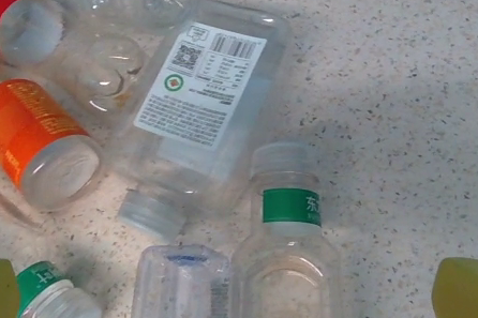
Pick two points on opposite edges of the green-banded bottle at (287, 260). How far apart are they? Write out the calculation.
Real size ≈ 6.6 cm
Edges: (233, 260), (340, 260)
Size in the image = 340 - 233 = 107 px
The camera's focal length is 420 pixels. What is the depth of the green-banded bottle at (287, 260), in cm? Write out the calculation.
Distance = focal length × real size / size in the image = 420 × 6.6 / 107 = 25.9 cm
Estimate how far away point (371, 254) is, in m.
0.253
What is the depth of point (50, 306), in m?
0.234
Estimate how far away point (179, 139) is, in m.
0.255
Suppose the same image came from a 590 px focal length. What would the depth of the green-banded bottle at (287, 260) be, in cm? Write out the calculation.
Distance = focal length × real size / size in the image = 590 × 6.6 / 107 = 36.4 cm
